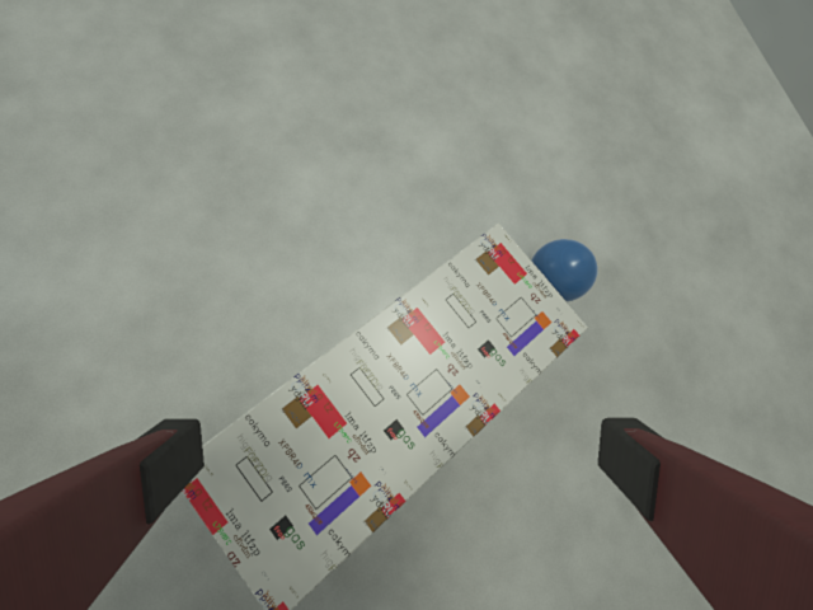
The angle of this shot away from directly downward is 16°.
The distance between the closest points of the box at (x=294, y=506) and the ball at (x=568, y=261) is 13 mm.
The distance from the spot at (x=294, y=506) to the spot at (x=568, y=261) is 201 mm.
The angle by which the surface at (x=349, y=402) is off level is 0°.
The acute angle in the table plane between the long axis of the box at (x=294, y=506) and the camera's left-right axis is 39°.
